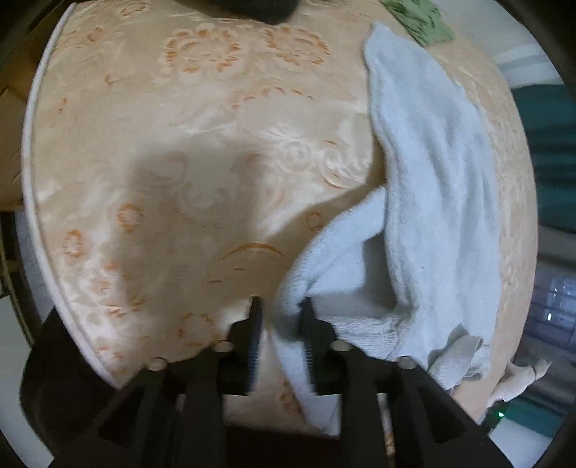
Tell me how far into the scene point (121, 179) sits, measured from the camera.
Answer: 13.8 cm
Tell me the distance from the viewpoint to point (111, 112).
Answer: 12.9 cm
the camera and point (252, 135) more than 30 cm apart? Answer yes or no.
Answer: no
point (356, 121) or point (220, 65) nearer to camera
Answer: point (220, 65)
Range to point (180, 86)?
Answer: 14.1 cm
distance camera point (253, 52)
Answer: 15.0 cm
